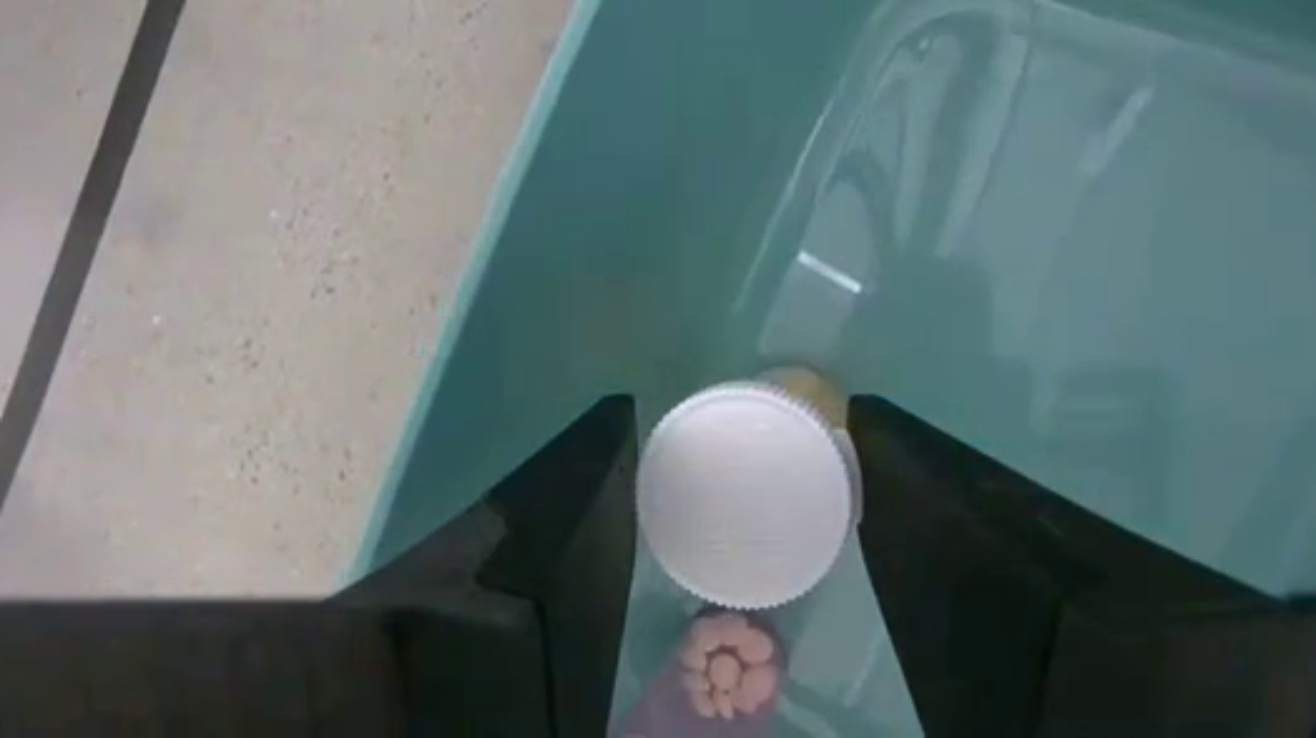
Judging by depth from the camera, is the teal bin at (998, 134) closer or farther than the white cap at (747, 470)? farther
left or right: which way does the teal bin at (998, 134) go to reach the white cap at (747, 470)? left
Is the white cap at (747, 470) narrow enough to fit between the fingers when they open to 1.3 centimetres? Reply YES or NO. NO
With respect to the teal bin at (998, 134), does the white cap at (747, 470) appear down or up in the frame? down
